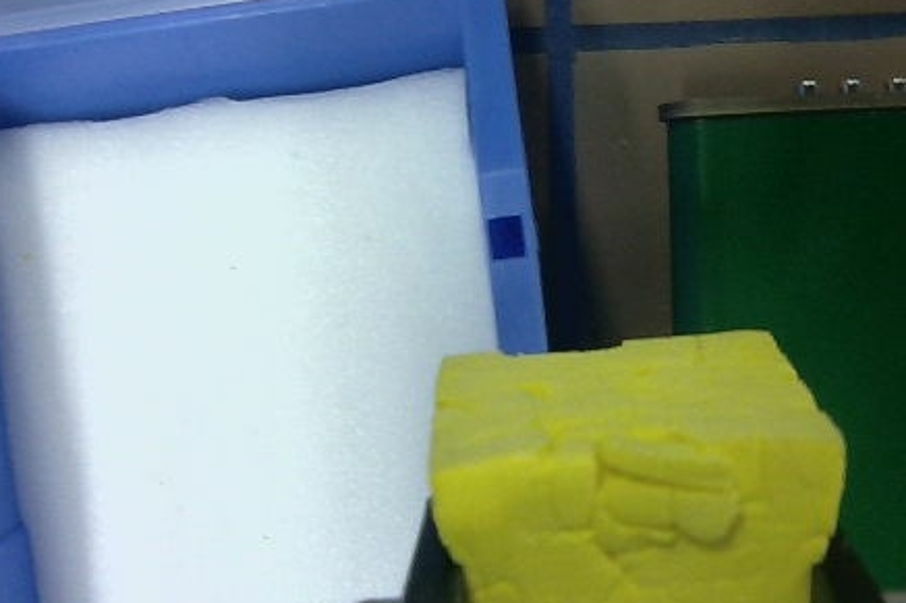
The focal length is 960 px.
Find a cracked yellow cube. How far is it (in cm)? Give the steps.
Pixel: (635, 498)
Endpoints: (434, 515), (836, 515)
Span in pixels = 836 - 434 = 402 px
True span ≈ 5.6 cm
Distance = focal length · true span / span in pixels = 960 · 5.6 / 402 = 13.4 cm
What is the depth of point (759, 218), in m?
0.291
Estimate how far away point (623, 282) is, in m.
0.360
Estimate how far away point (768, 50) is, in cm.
35.9
